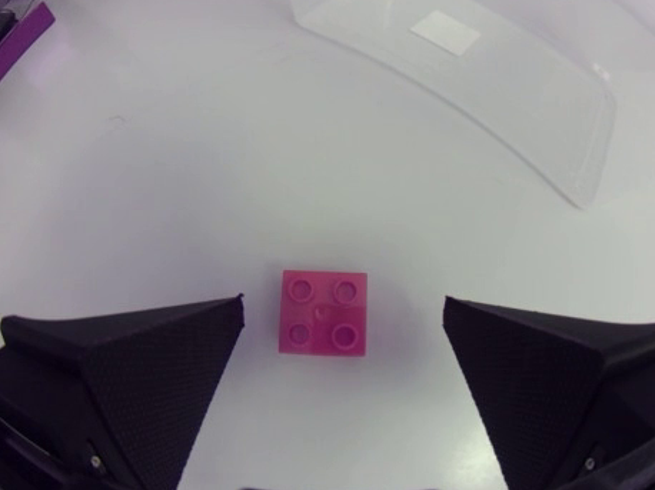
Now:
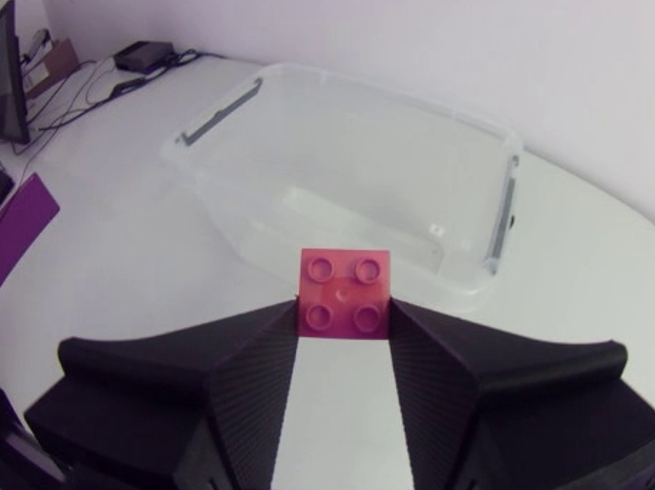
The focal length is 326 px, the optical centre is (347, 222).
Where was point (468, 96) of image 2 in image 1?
out of view
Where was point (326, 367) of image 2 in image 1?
[455, 233]
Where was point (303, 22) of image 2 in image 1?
out of view
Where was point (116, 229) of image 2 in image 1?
[112, 17]
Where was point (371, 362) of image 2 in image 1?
[536, 237]
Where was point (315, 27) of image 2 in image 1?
out of view
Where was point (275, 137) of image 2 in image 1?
out of view
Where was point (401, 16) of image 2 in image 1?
out of view
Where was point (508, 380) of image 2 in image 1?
on the gripper
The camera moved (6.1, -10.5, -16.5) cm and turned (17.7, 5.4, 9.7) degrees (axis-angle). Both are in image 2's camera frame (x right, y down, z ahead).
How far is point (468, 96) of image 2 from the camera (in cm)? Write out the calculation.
Same point in image 1: out of view, so can't triangulate
Depth ≈ 52.6 cm
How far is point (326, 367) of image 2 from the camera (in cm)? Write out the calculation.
Same point in image 1: (455, 233)
Lens distortion: too large to triangulate
Depth ≈ 30.5 cm
